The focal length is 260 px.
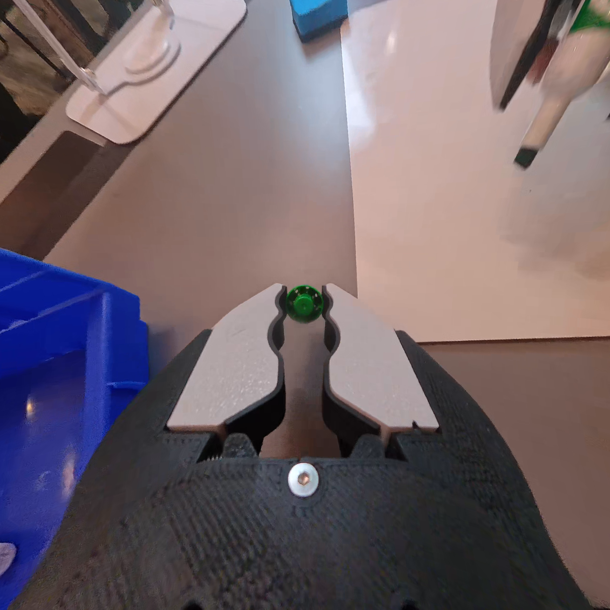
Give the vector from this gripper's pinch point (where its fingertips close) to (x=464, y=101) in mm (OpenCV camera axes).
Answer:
(119, -143, 47)

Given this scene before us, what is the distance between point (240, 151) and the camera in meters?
0.236

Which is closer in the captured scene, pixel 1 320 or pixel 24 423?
pixel 1 320

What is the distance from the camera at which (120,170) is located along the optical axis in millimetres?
272

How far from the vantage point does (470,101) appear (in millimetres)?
190

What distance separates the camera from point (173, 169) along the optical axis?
0.252 metres

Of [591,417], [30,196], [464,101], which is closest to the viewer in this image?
[591,417]

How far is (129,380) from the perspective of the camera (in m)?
0.155

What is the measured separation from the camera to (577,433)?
123 millimetres

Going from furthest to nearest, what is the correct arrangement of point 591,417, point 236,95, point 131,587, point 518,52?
1. point 236,95
2. point 591,417
3. point 518,52
4. point 131,587

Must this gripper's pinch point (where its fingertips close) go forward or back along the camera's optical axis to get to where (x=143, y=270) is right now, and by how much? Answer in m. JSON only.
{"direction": "forward", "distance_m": 0.079}

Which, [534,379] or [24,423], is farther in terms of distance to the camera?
[24,423]

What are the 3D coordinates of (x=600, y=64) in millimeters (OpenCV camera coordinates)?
(101, -82, 87)

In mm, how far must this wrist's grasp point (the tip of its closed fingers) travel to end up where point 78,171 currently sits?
327

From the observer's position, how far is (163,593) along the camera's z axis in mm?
37

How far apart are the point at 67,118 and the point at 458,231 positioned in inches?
18.71

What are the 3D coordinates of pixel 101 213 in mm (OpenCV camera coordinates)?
(-206, -93, 260)

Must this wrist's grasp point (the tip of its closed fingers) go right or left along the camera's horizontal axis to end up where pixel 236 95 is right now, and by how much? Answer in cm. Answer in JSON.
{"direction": "left", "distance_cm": 6.9}

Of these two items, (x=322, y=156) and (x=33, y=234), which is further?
(x=33, y=234)

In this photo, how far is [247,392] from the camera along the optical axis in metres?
0.071

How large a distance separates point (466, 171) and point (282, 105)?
0.573ft

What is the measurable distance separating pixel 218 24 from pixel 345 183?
0.286m

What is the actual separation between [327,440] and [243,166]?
22.9 centimetres

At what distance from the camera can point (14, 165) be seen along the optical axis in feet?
1.075

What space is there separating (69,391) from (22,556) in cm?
10.5

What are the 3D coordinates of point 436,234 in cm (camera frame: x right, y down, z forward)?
(8.6, -4.6, 16.8)

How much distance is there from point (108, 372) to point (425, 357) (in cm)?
16.1
